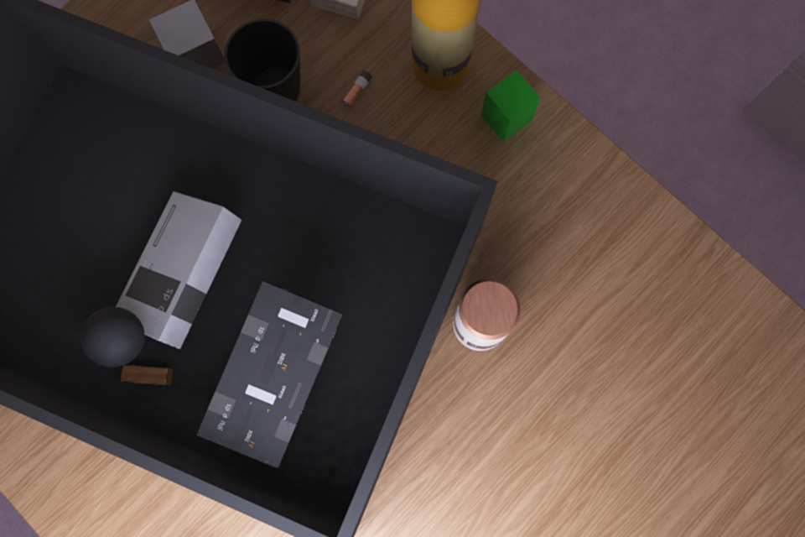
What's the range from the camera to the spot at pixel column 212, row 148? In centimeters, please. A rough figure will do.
approx. 98 cm
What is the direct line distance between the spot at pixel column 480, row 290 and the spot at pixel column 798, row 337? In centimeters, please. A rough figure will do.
approx. 41 cm
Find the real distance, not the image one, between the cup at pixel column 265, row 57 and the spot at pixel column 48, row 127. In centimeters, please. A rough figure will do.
approx. 29 cm
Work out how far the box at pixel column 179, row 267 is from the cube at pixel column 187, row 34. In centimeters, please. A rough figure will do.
approx. 29 cm
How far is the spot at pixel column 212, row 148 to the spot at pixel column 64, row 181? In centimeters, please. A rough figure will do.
approx. 19 cm
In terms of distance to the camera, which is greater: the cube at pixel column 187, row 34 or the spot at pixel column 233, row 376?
the cube at pixel column 187, row 34
